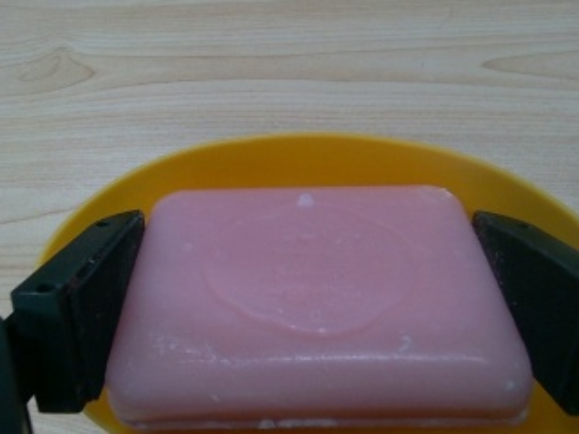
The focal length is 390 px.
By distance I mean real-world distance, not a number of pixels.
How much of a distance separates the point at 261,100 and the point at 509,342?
132 millimetres

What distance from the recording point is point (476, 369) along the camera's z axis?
6.6 cm

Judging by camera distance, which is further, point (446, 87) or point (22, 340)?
point (446, 87)

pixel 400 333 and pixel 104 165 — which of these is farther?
pixel 104 165

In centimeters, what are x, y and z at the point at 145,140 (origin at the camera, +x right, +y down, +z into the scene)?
(-6.1, -3.3, 16.5)

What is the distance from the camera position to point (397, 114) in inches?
6.35

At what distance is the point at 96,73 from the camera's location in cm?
18.0

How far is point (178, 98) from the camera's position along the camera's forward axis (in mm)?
171

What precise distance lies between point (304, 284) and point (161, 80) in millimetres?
141

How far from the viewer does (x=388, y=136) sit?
158 mm

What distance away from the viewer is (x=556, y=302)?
7.2 centimetres

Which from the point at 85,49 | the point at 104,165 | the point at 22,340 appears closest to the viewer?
the point at 22,340

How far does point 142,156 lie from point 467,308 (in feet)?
0.448

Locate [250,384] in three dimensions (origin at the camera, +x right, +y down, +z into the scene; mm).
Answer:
(-7, 28, 65)

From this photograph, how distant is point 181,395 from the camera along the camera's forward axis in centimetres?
6.5

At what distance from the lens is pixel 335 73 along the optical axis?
0.559ft

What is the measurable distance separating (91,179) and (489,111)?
0.164m
